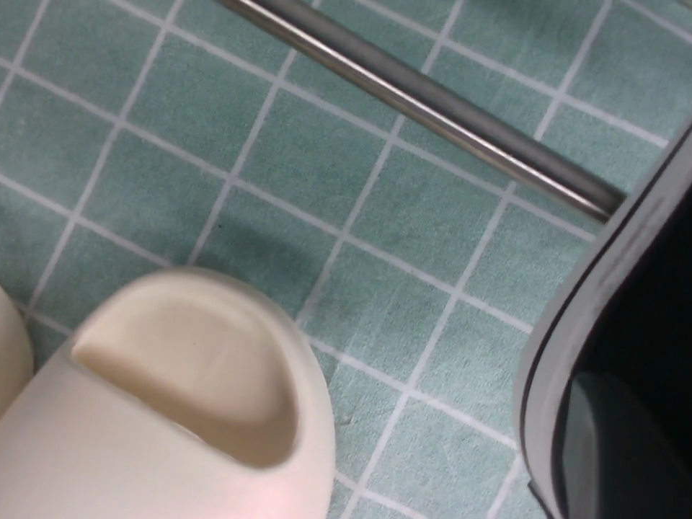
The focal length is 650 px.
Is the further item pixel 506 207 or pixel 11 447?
pixel 506 207

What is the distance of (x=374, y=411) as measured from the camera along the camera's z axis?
0.243 meters

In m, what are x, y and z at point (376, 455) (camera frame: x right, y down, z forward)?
(0.011, 0.073, 0.243)

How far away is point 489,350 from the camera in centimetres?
24.0

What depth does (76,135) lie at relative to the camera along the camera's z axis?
0.801 feet

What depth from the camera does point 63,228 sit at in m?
0.245

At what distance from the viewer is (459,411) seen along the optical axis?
241mm

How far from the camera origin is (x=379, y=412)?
0.796ft

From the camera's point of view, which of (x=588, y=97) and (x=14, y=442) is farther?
(x=588, y=97)

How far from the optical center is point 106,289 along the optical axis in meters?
0.247

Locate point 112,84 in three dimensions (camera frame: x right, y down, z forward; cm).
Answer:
(-8.5, -6.4, 24.4)

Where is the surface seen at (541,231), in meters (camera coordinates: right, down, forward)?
(0.072, -0.010, 0.237)

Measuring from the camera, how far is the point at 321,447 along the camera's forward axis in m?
0.230

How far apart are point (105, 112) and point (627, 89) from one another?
190mm

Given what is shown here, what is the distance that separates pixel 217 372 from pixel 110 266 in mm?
58

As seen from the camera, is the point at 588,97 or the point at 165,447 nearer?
the point at 165,447

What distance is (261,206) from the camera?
24.4 cm

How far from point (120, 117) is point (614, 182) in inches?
7.18

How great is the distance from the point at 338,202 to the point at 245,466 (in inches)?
3.87

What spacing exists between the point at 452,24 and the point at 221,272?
12.5 centimetres

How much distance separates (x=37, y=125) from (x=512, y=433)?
0.208 metres
